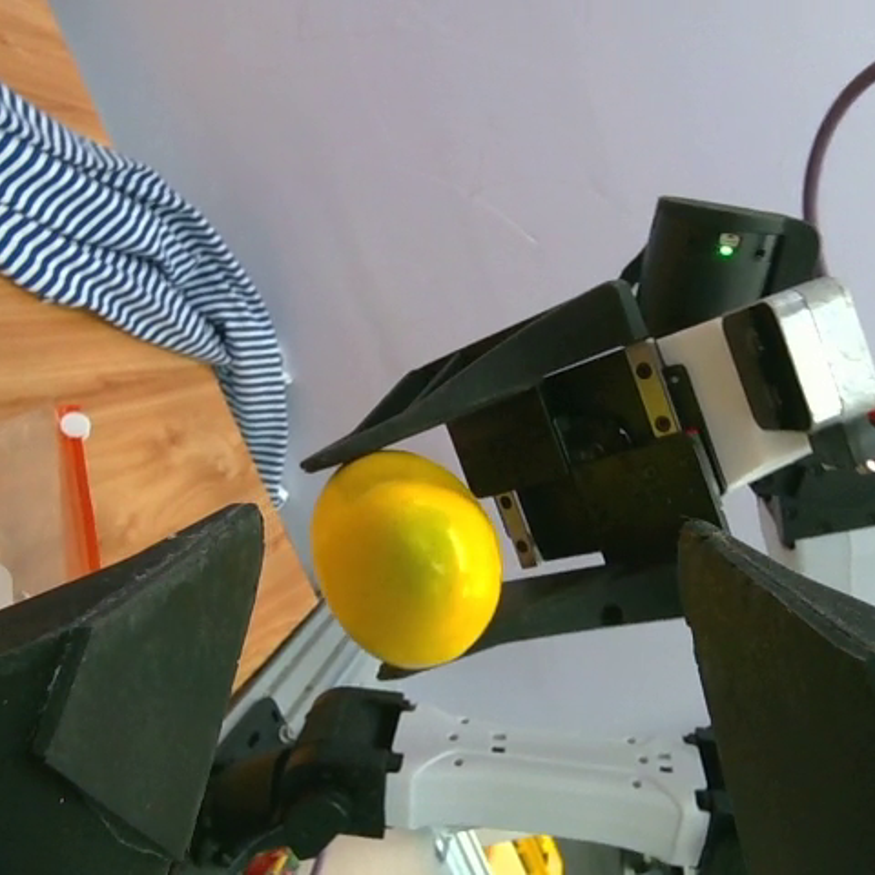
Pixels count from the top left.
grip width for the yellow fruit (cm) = 5.1
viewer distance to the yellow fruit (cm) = 19.0
